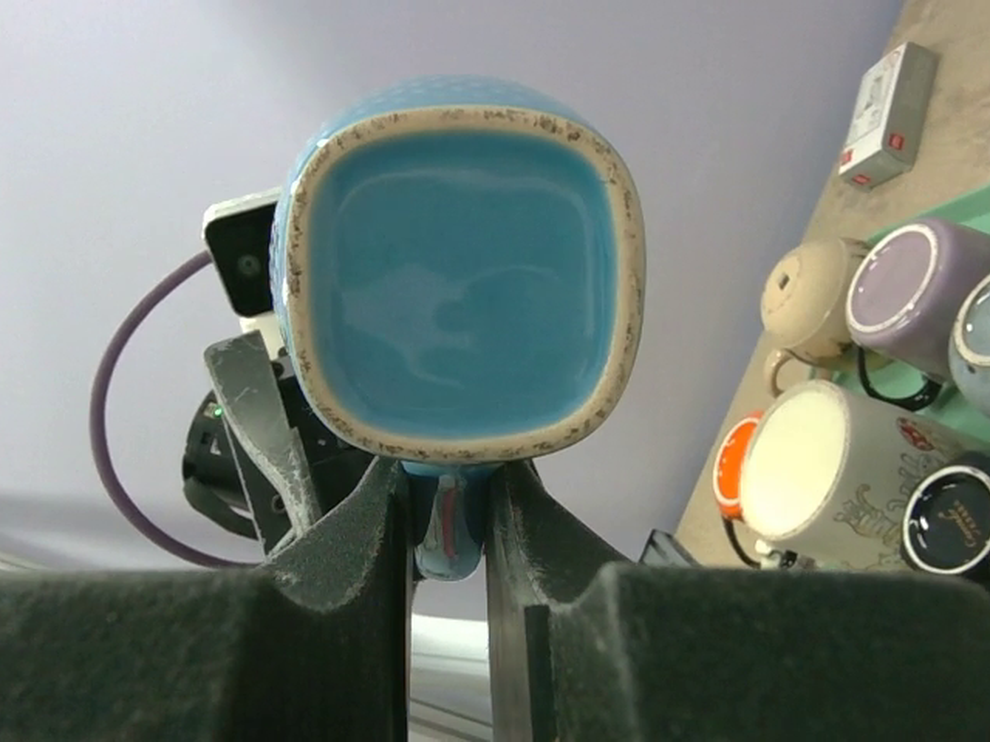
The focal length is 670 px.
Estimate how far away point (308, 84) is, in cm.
69.9
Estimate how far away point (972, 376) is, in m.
0.323
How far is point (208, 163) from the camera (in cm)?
70.9
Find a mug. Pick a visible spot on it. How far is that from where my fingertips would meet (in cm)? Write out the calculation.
Where the fingertips would meet: at (452, 450), depth ≈ 15.0 cm
Mug: at (458, 266), depth ≈ 9.3 cm
Ahead = object depth − fingertip depth = 9.3 − 15.0 = -5.7 cm
Right of the fingertips ≈ 0.1 cm
Down from the fingertips ≈ -3.1 cm
Straight-line distance = √(ahead² + right² + down²) = √((-5.7)² + 0.1² + (-3.1)²) = 6.5 cm
